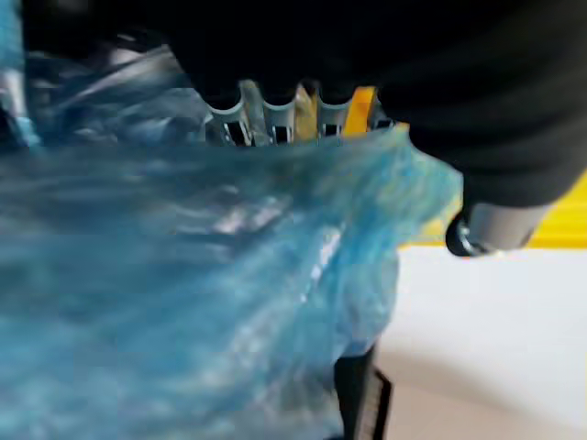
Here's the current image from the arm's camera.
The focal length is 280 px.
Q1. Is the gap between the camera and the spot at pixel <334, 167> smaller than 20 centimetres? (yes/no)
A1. yes

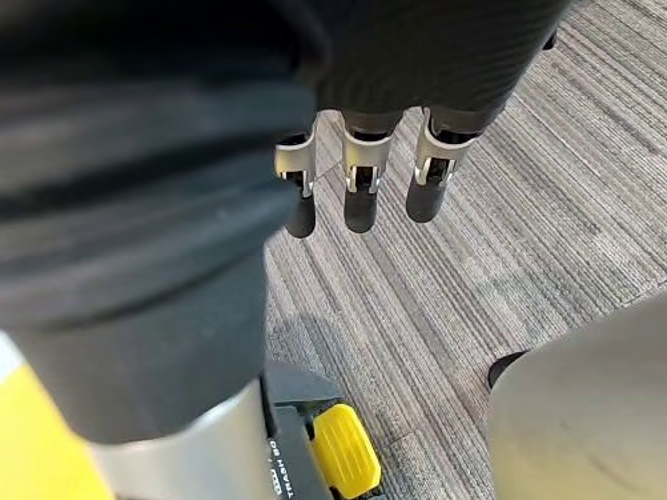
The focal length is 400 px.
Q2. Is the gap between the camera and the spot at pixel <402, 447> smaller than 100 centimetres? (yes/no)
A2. yes

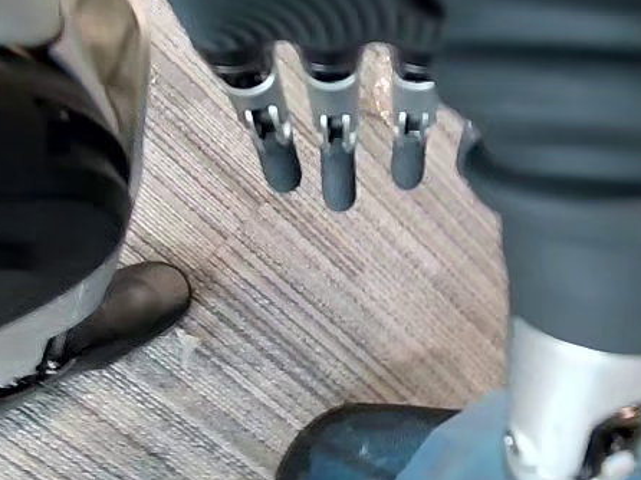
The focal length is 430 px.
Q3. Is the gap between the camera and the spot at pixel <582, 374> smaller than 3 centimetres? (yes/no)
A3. no

